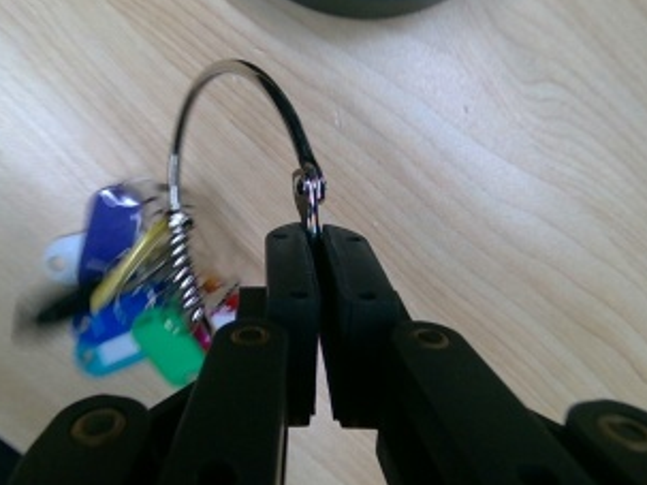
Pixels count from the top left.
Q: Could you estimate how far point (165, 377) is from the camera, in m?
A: 0.209
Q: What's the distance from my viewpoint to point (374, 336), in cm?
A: 7.8
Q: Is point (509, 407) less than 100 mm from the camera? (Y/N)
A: Y
